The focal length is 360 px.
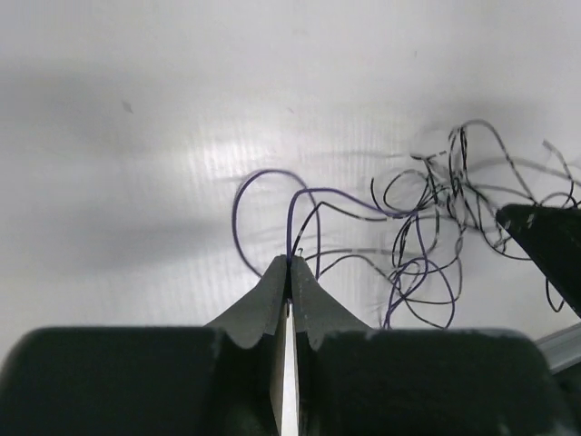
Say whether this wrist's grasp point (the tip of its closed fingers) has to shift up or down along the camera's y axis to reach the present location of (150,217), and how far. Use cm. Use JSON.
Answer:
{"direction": "up", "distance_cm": 2.1}

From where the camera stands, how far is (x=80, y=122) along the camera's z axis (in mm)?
174

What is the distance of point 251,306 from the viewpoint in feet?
0.293

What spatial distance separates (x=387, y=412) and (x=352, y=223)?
0.714 ft

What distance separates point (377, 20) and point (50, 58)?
18.9cm

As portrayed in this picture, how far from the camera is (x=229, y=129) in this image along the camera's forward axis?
0.656ft

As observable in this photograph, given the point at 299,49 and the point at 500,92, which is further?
the point at 500,92

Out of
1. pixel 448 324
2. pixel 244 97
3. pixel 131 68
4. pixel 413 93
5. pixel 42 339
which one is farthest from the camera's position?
pixel 448 324

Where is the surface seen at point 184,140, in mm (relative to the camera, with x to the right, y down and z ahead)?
(-52, -46, 192)

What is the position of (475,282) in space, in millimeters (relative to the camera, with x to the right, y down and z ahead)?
(167, 48, 291)

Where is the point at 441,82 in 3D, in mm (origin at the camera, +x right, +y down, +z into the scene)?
(118, -103, 247)

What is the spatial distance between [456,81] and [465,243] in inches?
4.94

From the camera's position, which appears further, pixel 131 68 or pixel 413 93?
pixel 413 93

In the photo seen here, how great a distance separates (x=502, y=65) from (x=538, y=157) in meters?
0.085

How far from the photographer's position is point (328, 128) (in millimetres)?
222

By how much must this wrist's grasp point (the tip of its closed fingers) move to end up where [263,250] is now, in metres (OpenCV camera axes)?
(-0.008, -0.002, 0.070)

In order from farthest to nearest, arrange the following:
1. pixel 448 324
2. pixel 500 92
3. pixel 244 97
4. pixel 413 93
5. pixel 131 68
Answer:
pixel 448 324 → pixel 500 92 → pixel 413 93 → pixel 244 97 → pixel 131 68

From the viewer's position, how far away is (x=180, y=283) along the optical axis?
0.204 m

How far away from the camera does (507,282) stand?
306 millimetres

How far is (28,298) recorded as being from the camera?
177 mm

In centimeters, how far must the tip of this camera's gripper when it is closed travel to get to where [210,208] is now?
7.1

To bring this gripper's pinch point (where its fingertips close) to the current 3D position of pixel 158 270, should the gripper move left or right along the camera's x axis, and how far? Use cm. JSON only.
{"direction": "left", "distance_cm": 6.6}

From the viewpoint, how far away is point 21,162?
16.7 cm

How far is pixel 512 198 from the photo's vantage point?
28.7 cm

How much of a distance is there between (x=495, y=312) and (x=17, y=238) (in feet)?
1.175

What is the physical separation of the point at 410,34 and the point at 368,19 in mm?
35
